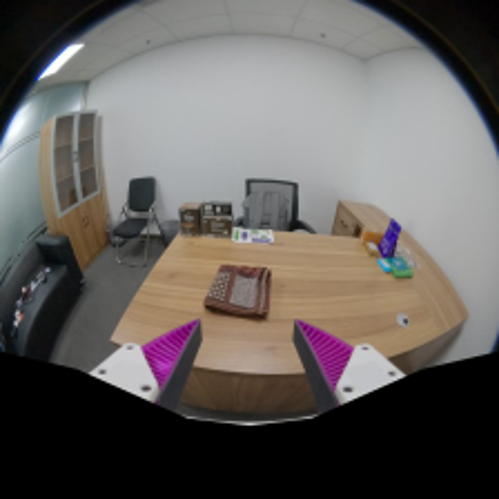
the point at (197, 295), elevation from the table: 0.0 cm
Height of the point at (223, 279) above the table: 4.5 cm
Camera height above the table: 45.1 cm
